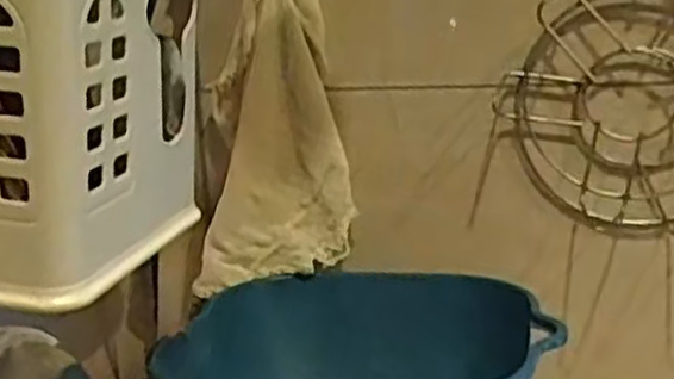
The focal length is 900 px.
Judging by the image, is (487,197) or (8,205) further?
(487,197)

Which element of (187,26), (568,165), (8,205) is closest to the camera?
(8,205)

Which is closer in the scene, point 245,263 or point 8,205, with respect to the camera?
point 8,205

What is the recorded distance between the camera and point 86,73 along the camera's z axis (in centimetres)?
35.9

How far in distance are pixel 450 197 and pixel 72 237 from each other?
314 mm

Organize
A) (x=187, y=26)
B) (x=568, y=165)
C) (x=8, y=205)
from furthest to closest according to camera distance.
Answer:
(x=568, y=165) > (x=187, y=26) > (x=8, y=205)

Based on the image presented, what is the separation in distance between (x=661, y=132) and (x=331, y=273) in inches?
9.35

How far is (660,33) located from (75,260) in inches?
15.30

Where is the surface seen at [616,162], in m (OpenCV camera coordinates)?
(0.182, -0.018, 0.589)

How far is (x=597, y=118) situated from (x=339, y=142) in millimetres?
170

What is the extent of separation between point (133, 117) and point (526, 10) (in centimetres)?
32.5

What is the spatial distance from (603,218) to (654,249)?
0.040 m

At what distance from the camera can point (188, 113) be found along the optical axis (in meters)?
0.462

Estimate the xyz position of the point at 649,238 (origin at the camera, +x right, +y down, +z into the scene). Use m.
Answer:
(0.207, 0.033, 0.602)

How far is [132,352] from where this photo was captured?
0.540 m

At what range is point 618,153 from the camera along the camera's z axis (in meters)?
0.587

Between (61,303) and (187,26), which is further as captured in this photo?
(187,26)

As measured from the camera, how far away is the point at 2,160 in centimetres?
35.7

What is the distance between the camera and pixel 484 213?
2.037ft

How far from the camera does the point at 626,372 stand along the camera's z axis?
0.635 meters

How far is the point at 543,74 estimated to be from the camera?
584 millimetres

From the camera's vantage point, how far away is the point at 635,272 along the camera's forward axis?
612mm

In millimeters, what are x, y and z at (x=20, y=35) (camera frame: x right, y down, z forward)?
(-121, -59, 341)
